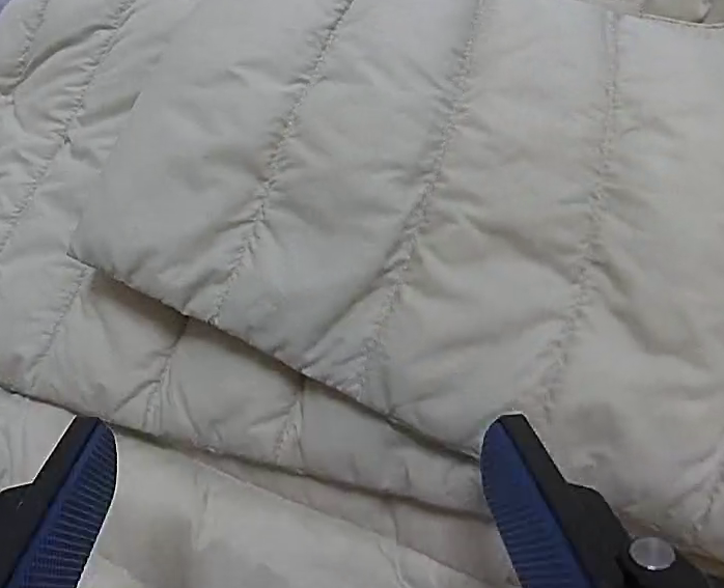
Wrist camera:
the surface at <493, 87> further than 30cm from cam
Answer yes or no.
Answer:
no
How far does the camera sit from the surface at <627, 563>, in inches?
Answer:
The depth is 2.8in.
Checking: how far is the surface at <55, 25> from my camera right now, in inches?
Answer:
8.1in from the camera.
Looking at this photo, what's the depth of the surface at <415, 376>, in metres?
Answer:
Approximately 0.137m.
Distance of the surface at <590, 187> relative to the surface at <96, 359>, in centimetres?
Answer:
13.1cm or so.
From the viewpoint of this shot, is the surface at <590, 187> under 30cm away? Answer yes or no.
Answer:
yes
